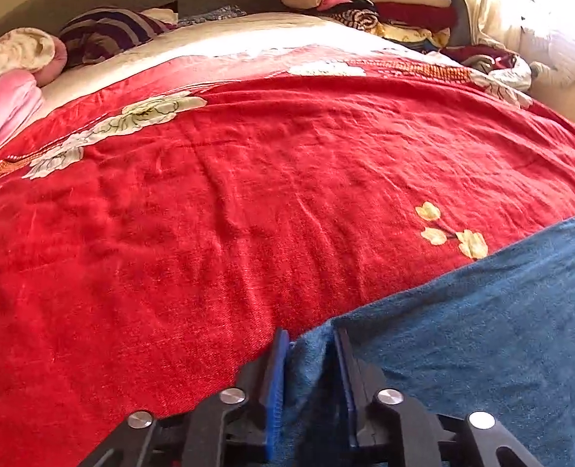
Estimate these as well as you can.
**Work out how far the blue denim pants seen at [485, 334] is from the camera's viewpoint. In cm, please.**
approximately 9.3 cm

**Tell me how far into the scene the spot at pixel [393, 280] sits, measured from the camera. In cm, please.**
approximately 12.7 cm

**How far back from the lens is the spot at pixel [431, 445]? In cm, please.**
approximately 4.9 cm

